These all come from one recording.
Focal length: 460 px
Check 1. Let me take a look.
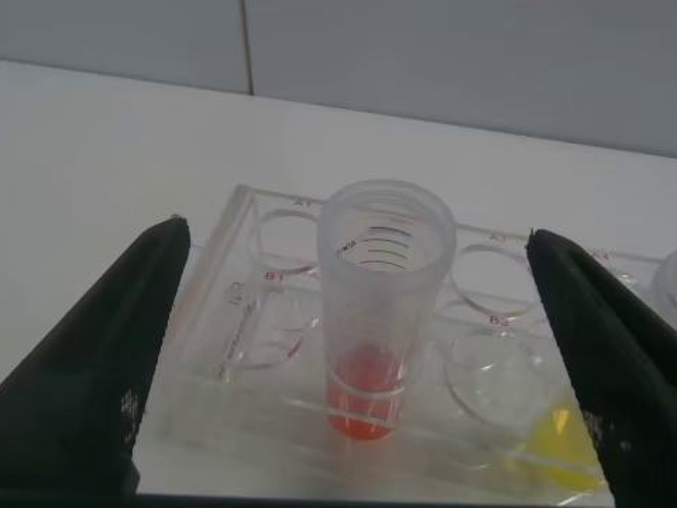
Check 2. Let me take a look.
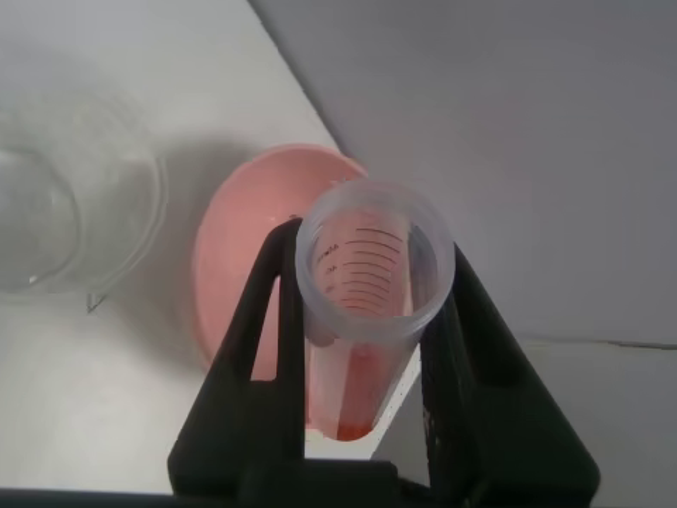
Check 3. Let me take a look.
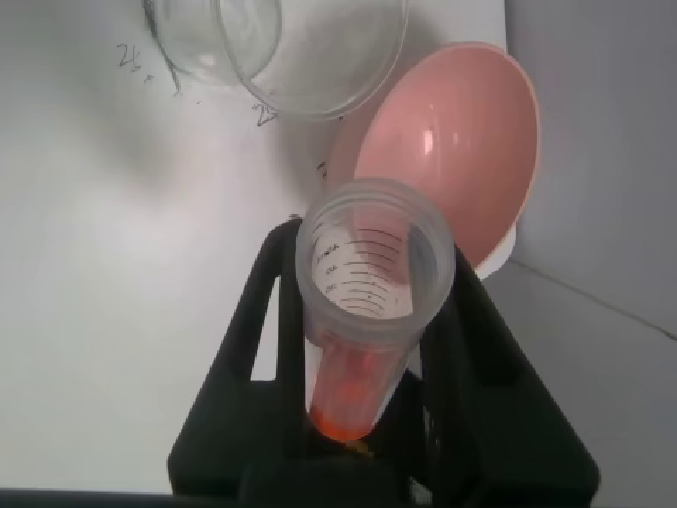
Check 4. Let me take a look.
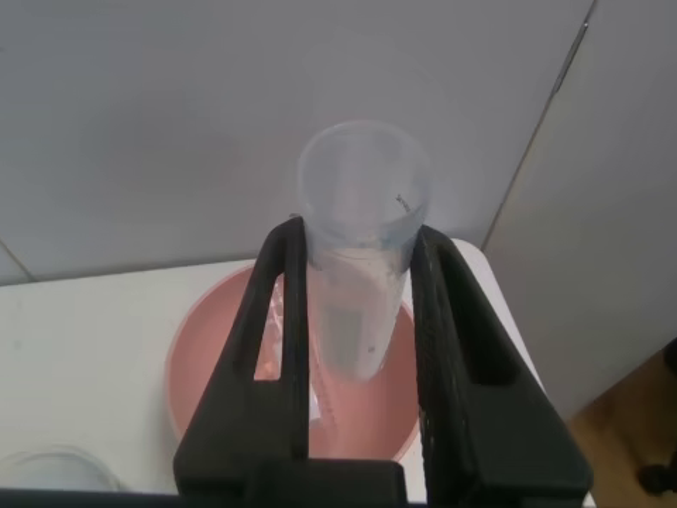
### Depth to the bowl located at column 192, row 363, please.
About 27.0 cm

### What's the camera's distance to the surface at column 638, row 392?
About 109.1 cm

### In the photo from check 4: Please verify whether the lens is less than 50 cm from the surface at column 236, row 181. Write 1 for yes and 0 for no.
1

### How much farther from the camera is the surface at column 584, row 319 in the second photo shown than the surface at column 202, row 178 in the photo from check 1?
5.5 cm

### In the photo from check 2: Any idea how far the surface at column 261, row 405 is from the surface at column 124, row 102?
About 23.8 cm

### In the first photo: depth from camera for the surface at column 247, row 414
About 19.0 cm

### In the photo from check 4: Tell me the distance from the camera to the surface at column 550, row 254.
About 46.2 cm

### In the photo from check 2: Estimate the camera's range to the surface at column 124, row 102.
About 25.4 cm

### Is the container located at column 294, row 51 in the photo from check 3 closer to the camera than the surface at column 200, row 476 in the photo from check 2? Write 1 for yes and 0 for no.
0

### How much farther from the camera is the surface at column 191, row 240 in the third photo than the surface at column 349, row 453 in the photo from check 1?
9.7 cm

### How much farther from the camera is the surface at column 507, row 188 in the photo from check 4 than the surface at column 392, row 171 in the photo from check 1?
7.0 cm

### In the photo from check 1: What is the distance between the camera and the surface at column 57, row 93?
About 34.4 cm

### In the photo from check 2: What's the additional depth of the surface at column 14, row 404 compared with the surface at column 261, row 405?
About 13.3 cm

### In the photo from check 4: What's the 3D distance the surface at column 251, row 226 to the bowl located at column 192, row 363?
About 12.9 cm

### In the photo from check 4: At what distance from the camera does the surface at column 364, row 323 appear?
About 13.9 cm

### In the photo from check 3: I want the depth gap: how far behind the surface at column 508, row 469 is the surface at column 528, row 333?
About 45.6 cm

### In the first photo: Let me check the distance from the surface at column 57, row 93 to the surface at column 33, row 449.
About 36.5 cm

